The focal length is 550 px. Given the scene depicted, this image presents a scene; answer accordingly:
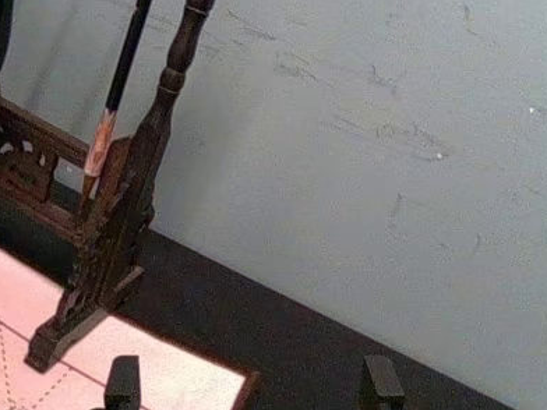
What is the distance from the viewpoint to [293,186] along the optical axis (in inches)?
16.34

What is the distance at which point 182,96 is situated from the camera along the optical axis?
0.410m

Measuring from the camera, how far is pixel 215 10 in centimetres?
38.6

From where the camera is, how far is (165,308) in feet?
1.214

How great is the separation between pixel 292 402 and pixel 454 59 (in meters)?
0.242

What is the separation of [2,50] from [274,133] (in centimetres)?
19.5

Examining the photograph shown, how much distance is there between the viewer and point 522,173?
380 mm

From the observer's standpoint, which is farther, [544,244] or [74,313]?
[544,244]

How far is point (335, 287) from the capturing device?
432mm

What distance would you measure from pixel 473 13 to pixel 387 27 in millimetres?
53

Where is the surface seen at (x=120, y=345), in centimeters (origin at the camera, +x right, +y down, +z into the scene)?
(-9.2, 8.5, 32.5)

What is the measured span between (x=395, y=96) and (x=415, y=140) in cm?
3.3

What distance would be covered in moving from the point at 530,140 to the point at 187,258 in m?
0.257

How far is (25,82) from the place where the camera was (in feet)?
1.412

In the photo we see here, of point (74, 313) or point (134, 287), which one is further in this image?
point (134, 287)

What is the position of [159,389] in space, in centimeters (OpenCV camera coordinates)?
(-6.5, 10.6, 30.9)

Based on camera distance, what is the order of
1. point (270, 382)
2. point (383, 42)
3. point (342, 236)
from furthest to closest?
point (342, 236), point (383, 42), point (270, 382)

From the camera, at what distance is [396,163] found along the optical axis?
1.290 feet

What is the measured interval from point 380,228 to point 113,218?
0.204 m

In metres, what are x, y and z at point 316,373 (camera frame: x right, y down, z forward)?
(0.028, 0.113, 0.374)

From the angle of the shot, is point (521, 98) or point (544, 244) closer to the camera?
point (521, 98)

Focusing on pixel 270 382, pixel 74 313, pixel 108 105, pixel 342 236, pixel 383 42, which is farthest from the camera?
pixel 342 236

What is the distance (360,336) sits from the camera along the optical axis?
0.431 metres
